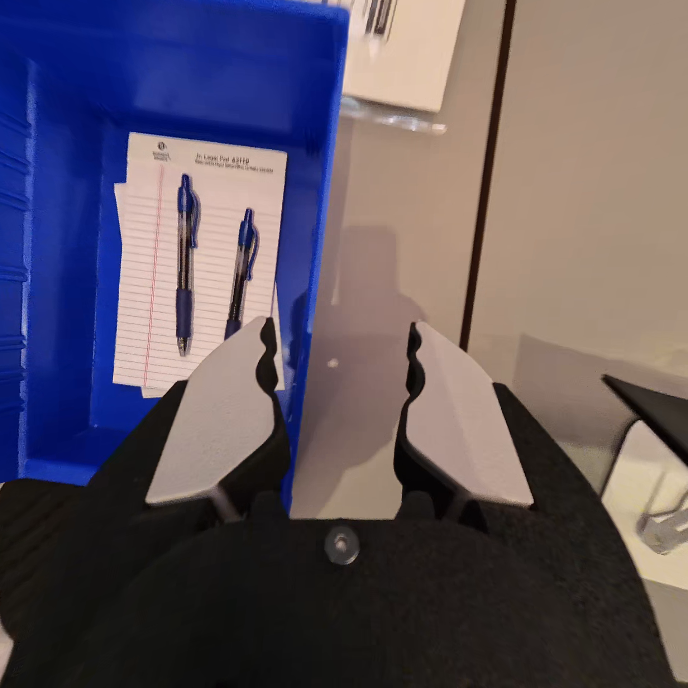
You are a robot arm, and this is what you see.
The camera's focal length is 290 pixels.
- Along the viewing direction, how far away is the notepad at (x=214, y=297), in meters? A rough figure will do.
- 0.24 meters
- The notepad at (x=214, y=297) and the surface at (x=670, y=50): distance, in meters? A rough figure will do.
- 0.43 meters
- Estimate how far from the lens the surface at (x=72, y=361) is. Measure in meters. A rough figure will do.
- 0.23 meters
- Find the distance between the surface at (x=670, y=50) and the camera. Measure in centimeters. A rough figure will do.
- 24 centimeters
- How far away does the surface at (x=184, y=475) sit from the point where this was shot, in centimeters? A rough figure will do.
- 6 centimeters
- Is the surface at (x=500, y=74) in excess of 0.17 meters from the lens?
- yes
